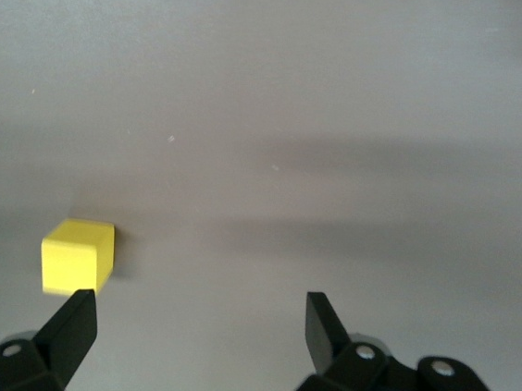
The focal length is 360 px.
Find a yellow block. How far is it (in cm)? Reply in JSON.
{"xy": [79, 248], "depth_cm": 30.9}
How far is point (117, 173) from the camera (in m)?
0.339
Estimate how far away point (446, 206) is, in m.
0.334
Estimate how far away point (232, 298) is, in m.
0.371
